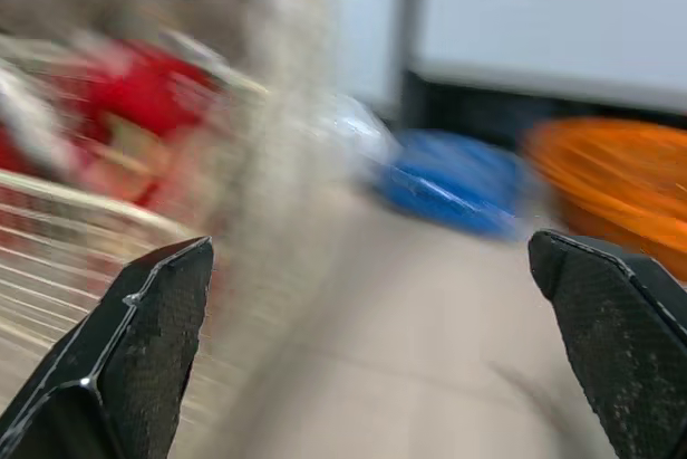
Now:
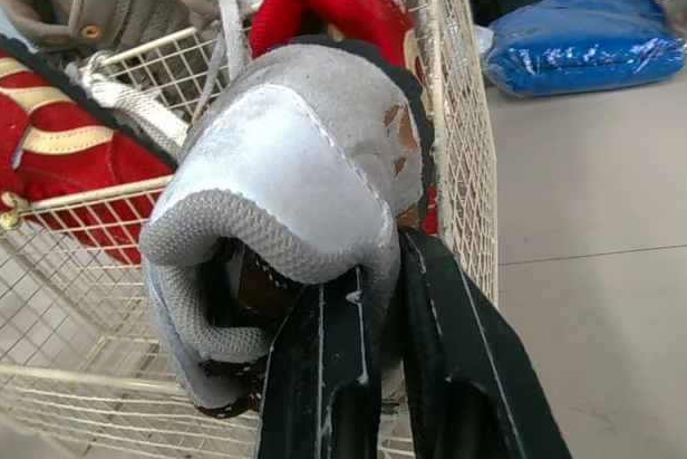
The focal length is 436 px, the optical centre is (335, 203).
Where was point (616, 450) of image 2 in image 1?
out of view
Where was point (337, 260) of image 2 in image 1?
moved
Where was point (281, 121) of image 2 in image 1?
out of view
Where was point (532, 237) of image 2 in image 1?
[322, 329]
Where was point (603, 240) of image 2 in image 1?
[369, 351]
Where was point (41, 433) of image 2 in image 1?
out of view
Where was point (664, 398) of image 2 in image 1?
out of view
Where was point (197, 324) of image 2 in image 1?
moved
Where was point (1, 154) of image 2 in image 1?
out of view
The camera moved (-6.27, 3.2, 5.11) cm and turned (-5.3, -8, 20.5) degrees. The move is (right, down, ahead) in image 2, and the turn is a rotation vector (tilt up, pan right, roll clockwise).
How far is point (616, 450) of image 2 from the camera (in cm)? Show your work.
Same point in image 1: out of view, so can't triangulate
Depth ≈ 17.3 cm
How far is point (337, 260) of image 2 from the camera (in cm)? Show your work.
Same point in image 1: it moved, so can't triangulate
Depth ≈ 6.4 cm
